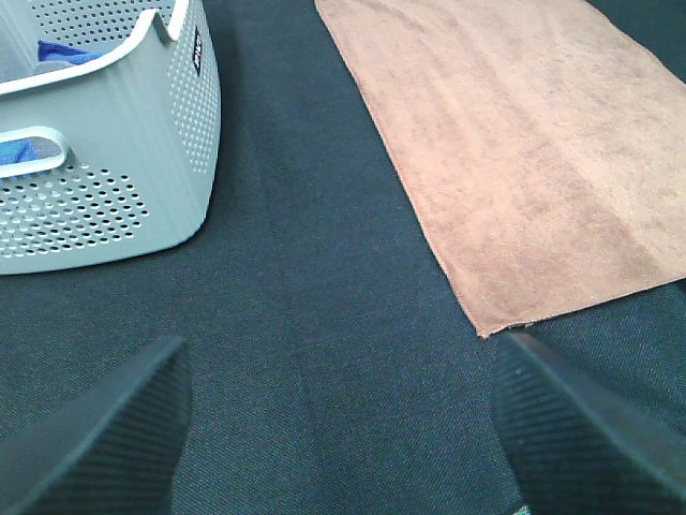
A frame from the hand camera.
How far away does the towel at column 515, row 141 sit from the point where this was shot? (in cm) 51.7 cm
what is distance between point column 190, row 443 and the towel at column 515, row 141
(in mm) 390 mm
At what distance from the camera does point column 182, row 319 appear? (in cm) 41.5 cm
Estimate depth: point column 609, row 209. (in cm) 45.5 cm
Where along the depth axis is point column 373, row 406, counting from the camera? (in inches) 14.1 in
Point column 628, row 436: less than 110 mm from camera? yes
